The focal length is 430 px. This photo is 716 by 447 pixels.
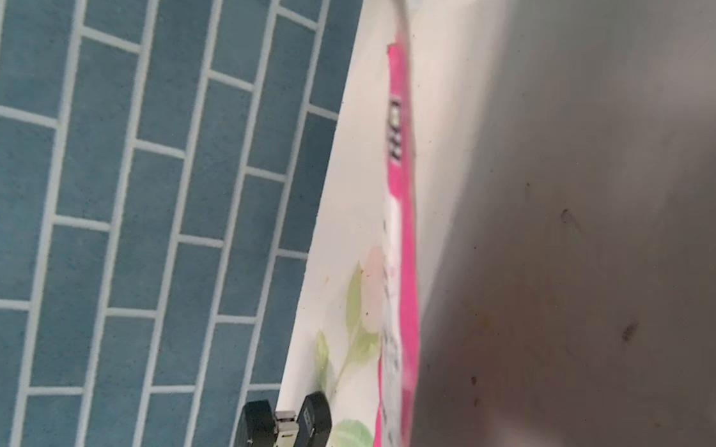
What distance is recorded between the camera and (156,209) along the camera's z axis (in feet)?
1.134

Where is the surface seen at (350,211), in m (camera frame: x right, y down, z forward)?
(-0.003, -0.007, 0.266)

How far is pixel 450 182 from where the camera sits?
0.183 metres

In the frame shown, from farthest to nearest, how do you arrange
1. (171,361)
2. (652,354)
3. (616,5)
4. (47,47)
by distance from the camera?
(171,361), (47,47), (616,5), (652,354)

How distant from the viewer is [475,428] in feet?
0.479

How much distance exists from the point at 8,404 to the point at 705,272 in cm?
42.7

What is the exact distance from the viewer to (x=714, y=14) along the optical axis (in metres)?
0.101

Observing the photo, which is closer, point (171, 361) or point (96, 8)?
point (96, 8)

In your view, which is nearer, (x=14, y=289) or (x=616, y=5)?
(x=616, y=5)

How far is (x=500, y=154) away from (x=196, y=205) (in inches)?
10.59

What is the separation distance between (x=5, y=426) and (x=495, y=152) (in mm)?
393

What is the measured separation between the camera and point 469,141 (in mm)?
177

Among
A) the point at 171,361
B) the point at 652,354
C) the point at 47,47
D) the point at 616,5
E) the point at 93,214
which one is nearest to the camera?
the point at 652,354

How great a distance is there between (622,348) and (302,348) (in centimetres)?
23.1

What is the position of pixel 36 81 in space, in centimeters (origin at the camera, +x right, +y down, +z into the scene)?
(-21.1, -8.7, 30.2)

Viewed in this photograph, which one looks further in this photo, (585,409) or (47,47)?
(47,47)

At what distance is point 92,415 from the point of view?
0.358 metres

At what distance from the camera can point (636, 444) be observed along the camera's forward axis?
9.9 centimetres

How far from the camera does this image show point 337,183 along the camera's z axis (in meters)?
0.293

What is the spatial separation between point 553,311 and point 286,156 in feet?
0.949

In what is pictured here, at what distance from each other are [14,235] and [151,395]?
0.154 metres

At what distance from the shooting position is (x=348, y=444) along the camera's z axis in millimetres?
225

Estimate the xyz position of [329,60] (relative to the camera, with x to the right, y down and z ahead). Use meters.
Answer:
(-0.023, -0.131, 0.377)
